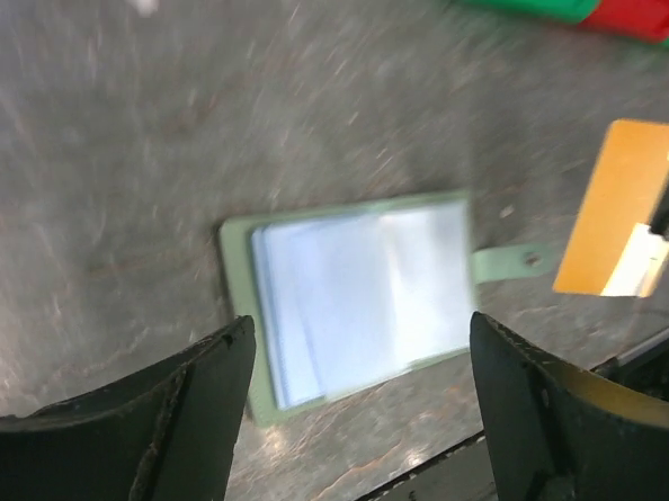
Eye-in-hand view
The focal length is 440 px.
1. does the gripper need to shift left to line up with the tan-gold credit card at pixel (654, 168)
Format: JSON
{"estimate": false}
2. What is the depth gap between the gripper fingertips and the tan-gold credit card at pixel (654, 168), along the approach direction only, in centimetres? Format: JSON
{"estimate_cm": 8.1}
